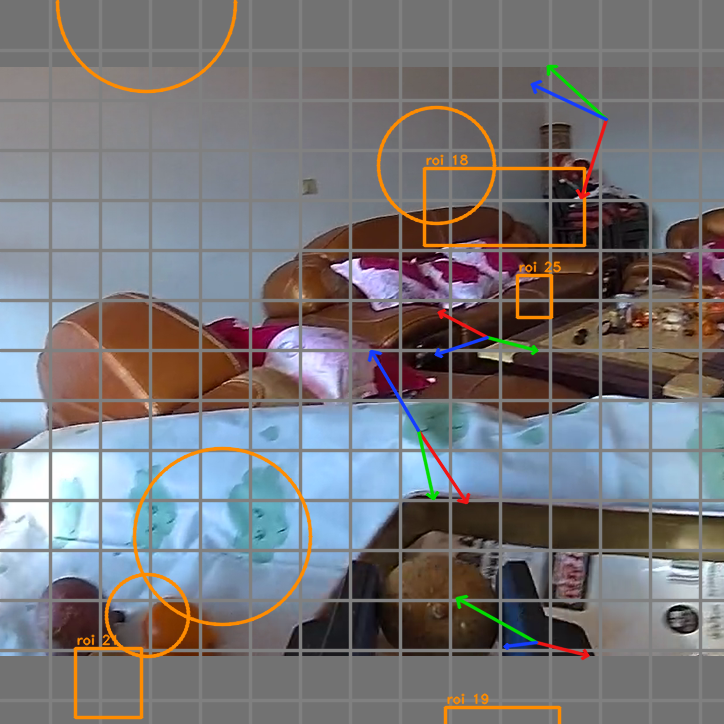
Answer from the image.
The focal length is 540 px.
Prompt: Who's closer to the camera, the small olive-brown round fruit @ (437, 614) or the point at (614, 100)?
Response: small olive-brown round fruit @ (437, 614)

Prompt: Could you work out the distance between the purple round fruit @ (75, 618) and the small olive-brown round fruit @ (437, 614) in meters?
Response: 0.22

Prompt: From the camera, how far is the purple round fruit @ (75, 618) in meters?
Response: 0.23

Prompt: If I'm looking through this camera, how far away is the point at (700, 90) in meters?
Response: 3.20

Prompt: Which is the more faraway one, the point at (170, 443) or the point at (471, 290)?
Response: point at (471, 290)

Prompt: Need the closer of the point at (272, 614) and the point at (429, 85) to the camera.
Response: point at (272, 614)

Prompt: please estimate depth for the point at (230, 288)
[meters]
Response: 2.70

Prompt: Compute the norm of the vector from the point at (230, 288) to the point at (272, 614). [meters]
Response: 2.57

